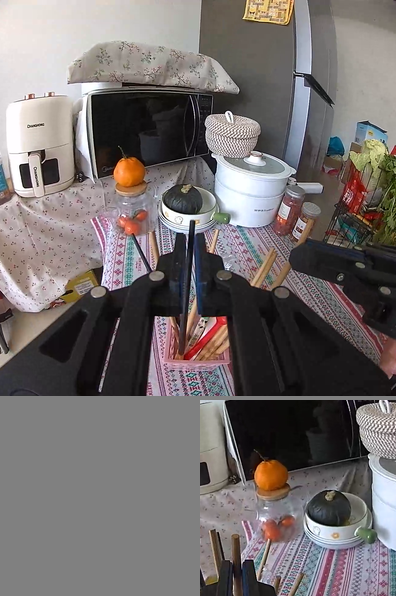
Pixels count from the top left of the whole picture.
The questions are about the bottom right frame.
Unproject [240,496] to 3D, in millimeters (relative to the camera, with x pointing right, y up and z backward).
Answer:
(-182, 7, -676)

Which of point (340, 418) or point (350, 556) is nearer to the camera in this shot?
point (350, 556)

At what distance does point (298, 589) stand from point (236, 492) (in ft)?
1.26

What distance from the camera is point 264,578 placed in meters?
0.44

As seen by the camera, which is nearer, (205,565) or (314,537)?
(314,537)

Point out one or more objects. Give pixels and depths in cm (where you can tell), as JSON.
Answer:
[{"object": "patterned tablecloth", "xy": [360, 591], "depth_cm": 38.9}, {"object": "wooden chopstick", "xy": [235, 546]}]

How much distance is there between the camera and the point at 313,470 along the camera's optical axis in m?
0.70

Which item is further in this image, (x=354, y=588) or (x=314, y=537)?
(x=314, y=537)

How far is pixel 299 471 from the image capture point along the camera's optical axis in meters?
0.69

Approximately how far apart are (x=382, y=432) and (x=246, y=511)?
47.9cm

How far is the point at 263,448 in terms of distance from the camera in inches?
23.32

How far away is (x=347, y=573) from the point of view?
0.44 m

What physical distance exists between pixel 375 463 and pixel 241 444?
34.8cm

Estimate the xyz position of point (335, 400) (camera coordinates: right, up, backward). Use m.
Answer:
(0.122, 0.278, -0.587)

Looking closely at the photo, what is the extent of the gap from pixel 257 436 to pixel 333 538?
1.086ft

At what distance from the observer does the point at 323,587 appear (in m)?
0.41

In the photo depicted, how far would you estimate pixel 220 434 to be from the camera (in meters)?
0.65

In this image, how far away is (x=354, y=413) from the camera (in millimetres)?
603
